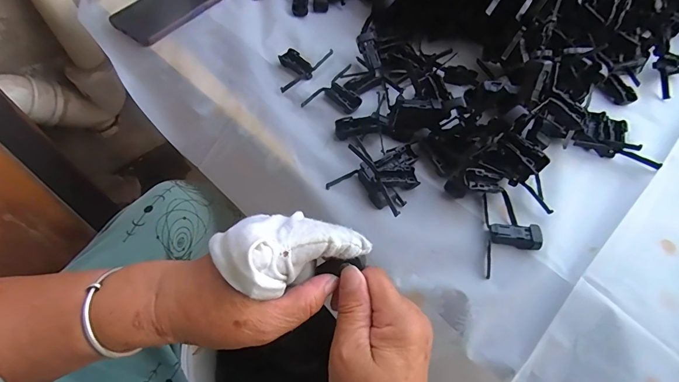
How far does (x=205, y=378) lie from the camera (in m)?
0.53

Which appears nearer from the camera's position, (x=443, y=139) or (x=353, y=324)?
(x=353, y=324)

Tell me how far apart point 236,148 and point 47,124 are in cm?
45.6

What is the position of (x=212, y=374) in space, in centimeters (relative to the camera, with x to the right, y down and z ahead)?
(-19.1, 27.6, 55.6)

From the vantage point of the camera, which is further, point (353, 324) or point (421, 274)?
point (421, 274)

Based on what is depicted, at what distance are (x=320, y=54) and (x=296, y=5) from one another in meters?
0.09

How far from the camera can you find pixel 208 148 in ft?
1.39

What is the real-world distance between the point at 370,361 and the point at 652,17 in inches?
21.27

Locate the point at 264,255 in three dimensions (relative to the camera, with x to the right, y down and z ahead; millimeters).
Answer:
(-41, 35, 200)

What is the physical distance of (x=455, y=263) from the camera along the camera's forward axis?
0.33 meters

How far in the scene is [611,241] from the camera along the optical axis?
1.098 feet

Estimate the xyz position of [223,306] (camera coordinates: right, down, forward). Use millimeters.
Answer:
(-66, 66, 210)

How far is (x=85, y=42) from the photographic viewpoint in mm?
617

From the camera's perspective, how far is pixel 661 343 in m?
0.30

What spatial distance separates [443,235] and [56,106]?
67.0 cm

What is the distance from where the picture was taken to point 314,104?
42.6 centimetres

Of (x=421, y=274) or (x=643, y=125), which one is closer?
(x=421, y=274)

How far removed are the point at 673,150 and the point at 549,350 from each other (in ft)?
0.89

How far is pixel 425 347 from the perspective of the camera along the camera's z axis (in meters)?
0.22

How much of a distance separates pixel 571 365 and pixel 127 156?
926mm

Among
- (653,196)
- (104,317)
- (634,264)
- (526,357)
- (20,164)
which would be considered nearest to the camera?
(104,317)

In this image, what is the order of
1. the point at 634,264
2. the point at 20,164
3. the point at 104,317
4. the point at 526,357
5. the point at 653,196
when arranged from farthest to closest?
the point at 20,164 → the point at 653,196 → the point at 634,264 → the point at 526,357 → the point at 104,317

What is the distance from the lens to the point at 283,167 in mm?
374
